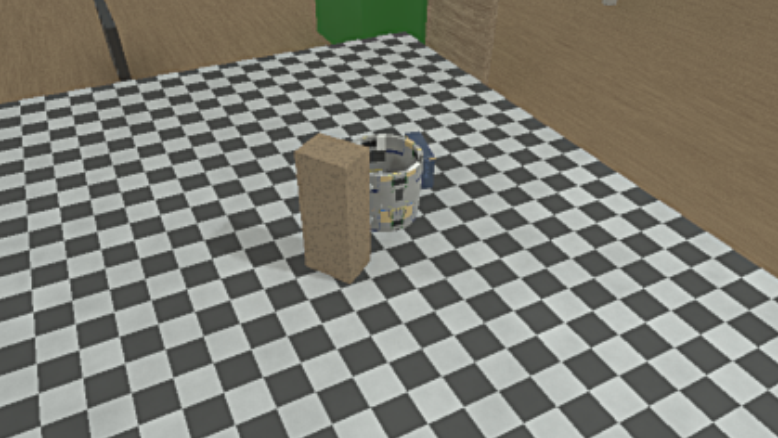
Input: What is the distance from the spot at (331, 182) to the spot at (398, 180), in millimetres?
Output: 115
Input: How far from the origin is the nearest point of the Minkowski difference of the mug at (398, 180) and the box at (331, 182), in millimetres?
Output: 16
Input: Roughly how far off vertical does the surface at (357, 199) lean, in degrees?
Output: 0
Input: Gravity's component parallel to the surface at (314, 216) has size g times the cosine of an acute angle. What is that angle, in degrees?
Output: 0
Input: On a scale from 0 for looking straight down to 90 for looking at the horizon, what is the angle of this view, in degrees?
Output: 52
